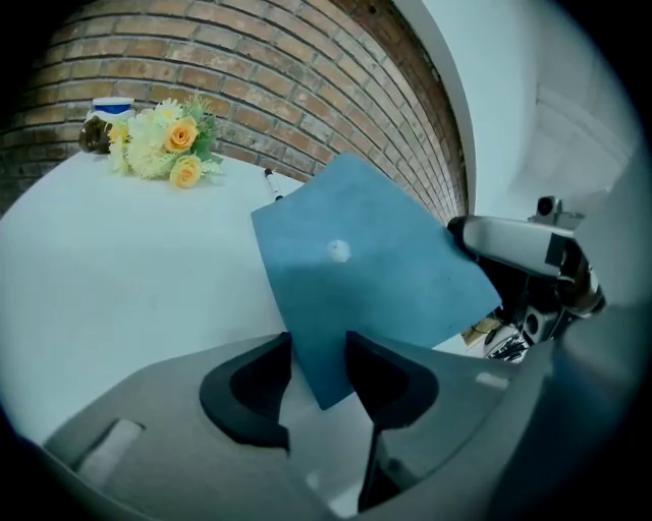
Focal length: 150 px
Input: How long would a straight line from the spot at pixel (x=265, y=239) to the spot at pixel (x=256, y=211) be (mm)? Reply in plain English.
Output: The vector from the spot at pixel (x=265, y=239) to the spot at pixel (x=256, y=211) has a length of 56 mm.
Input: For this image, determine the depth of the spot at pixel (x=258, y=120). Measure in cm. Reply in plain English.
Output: Seen from the camera, the spot at pixel (x=258, y=120) lies at a depth of 32.9 cm.
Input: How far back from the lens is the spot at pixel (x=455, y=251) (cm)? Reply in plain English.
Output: Looking through the camera, the spot at pixel (x=455, y=251) is about 8.4 cm away.
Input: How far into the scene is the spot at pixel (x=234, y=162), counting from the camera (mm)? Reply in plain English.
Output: Relative to the camera, the spot at pixel (x=234, y=162) sits at a depth of 288 mm.
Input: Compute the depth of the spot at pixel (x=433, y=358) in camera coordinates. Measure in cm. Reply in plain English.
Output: Along the camera's viewing axis, the spot at pixel (x=433, y=358) is 5.0 cm out.
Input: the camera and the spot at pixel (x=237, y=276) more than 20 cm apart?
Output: no
